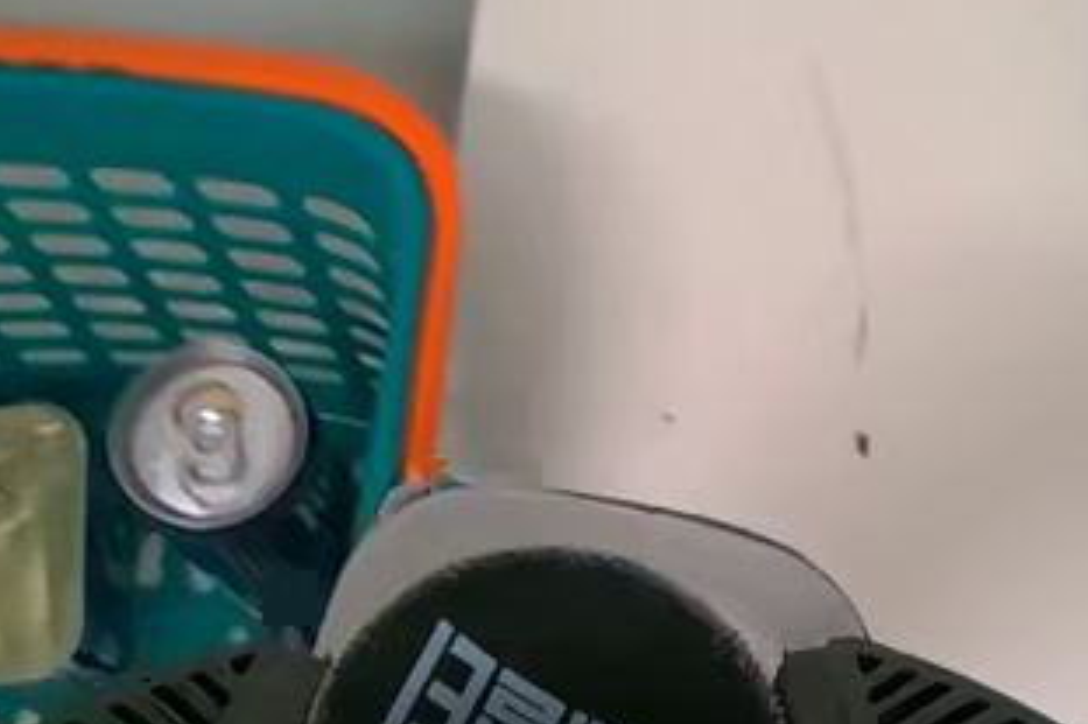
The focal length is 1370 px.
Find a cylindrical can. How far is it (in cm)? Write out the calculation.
Position in the image: (222, 463)
Endpoints: (183, 545), (308, 409)
Size in pixels = √((308 − 183)² + (545 − 409)²) = 185 px
True size ≈ 5.1 cm
Distance from the camera = focal length × true size / size in pixels = 1370 × 5.1 / 185 = 37.8 cm
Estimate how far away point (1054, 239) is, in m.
0.417
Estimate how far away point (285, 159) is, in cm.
39.8
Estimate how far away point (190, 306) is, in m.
0.485
